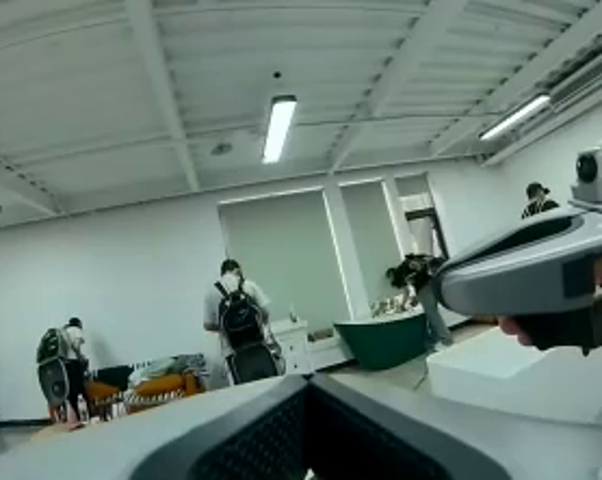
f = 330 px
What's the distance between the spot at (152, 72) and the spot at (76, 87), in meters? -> 0.715m
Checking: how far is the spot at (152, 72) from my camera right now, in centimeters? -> 181.6cm
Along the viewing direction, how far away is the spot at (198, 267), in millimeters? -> 4220mm
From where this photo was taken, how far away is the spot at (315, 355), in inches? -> 165.0in
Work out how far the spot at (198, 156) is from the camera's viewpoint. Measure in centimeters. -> 362.2cm
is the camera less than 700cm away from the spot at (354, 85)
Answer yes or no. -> yes
